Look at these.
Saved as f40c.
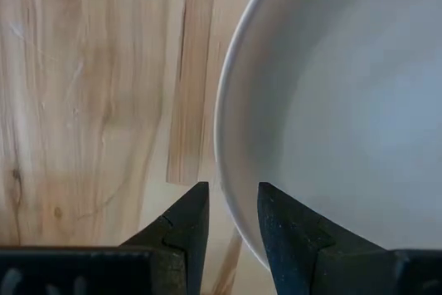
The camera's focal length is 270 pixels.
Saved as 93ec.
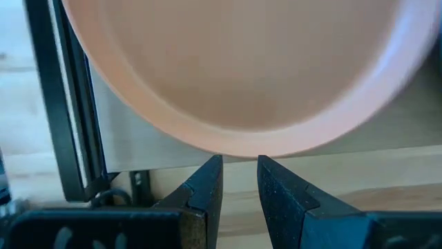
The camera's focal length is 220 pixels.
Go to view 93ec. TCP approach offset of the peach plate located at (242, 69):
49 mm
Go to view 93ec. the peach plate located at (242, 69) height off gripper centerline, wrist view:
41 mm up
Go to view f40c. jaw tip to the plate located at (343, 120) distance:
61 mm
